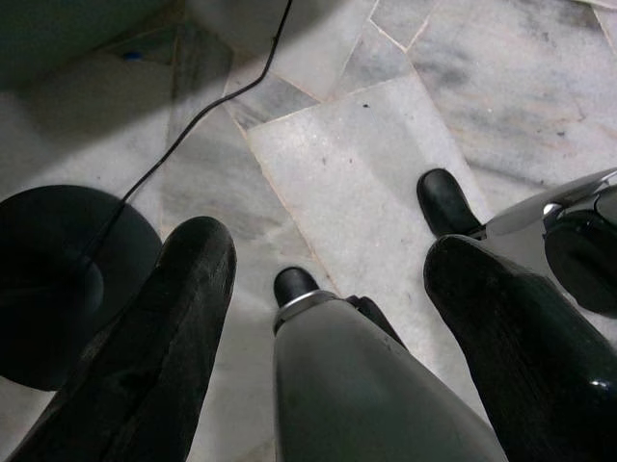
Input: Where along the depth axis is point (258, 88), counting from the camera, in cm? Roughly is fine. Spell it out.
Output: Sixty centimetres.
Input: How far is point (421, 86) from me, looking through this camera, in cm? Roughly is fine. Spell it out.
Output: Sixty-three centimetres.
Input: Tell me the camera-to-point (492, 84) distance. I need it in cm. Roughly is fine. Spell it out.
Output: Sixty-four centimetres.
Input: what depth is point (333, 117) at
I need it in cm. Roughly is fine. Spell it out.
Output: Sixty-one centimetres.
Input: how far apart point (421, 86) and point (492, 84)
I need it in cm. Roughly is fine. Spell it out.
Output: Twelve centimetres.
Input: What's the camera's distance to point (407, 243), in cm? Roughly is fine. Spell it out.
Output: Sixty-three centimetres.
